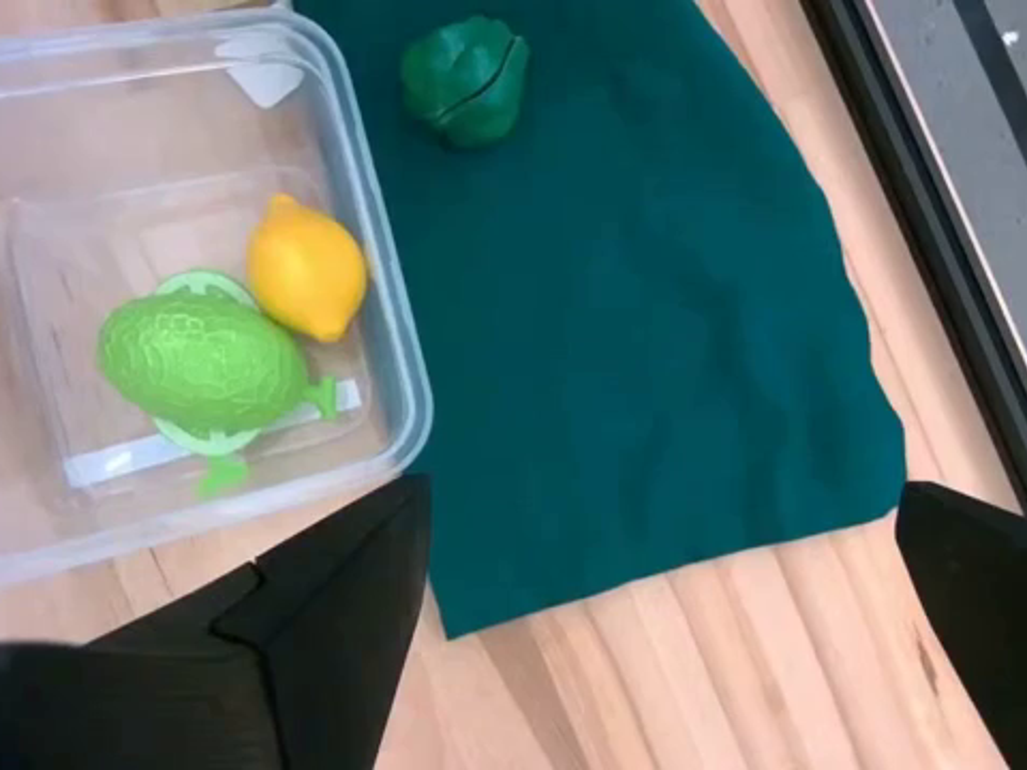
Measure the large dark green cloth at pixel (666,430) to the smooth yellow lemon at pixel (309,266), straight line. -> About 164 mm.
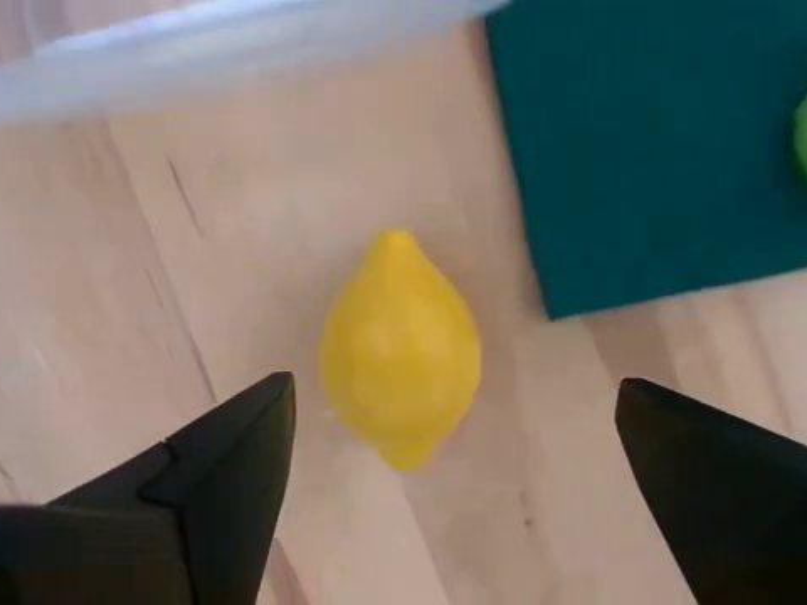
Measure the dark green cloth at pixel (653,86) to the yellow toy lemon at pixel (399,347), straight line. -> About 107 mm.
